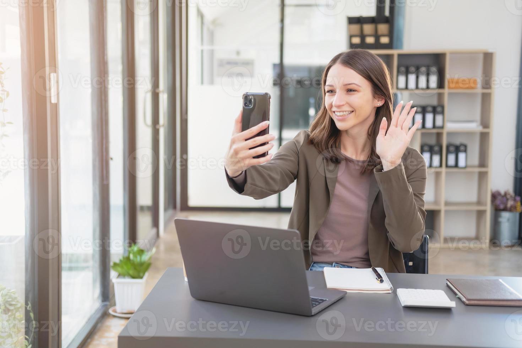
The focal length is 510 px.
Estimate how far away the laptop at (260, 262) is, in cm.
106.7
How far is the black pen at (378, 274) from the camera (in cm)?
129.3
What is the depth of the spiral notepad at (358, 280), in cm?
128.2
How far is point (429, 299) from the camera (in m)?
1.145
